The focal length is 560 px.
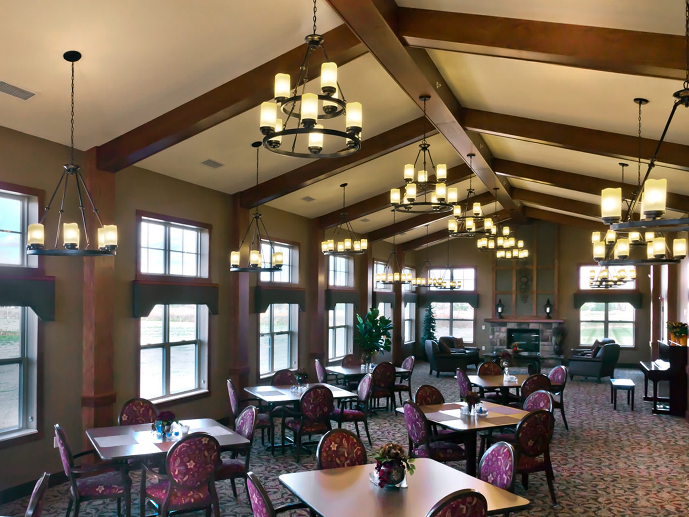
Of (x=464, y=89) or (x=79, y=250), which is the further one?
(x=464, y=89)

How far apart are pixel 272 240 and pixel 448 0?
21.7 feet

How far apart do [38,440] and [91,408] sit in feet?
2.03

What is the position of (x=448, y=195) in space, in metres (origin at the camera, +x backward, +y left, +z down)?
(-5.82, -1.05, -0.65)

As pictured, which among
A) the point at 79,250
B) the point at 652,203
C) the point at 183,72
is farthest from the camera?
the point at 183,72

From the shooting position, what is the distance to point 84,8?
4.17 m

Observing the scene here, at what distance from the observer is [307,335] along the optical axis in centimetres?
1185

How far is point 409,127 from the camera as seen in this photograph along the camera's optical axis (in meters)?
8.33

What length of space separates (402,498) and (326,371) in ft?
21.9

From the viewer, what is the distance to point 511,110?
23.4 ft

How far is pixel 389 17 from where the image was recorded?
458 centimetres

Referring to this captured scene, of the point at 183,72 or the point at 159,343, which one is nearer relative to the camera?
the point at 183,72

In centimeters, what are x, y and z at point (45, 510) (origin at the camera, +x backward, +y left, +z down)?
(-537, 292, 246)

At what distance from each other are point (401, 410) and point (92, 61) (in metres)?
4.81

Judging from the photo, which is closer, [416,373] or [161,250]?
[161,250]

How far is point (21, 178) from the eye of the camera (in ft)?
18.8

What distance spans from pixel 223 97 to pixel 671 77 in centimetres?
395

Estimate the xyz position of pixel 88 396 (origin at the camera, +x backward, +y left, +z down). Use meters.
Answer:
(-6.29, 2.91, 1.57)

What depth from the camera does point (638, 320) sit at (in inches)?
678

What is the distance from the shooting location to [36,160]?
5.90 meters

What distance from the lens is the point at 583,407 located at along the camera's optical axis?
11345mm

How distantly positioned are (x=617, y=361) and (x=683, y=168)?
35.5 feet

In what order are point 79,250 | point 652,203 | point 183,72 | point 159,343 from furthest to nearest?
point 159,343, point 183,72, point 79,250, point 652,203
